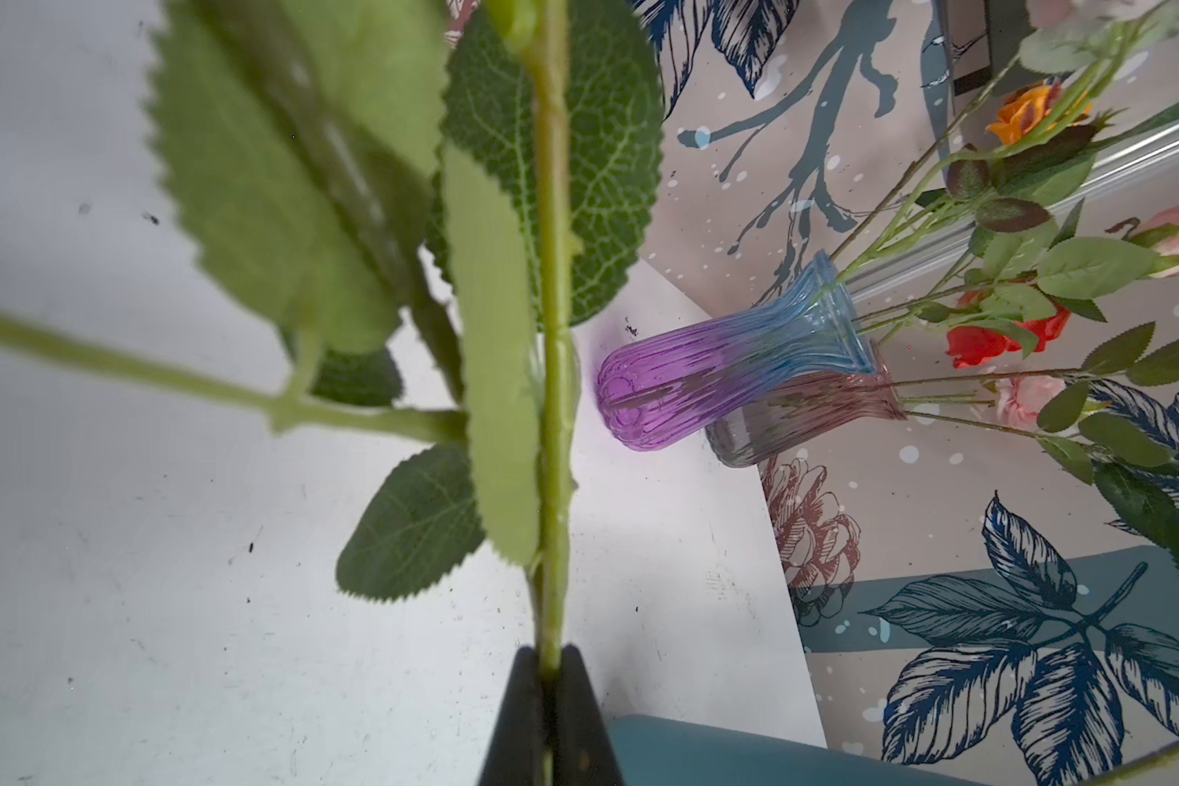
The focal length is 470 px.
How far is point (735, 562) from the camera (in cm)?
58.8
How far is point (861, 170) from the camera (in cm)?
60.5
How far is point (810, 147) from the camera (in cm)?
57.0
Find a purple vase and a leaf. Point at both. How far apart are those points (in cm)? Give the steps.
Purple vase: pixel (673, 382), depth ≈ 42.1 cm
Leaf: pixel (958, 686), depth ≈ 58.6 cm
Difference across the image ≈ 53.7 cm
Depth difference = 58.6 - 42.1 = 16.5 cm
Total distance = √(difference across the image² + depth difference²) = √(53.7² + 16.5²) = 56.2 cm
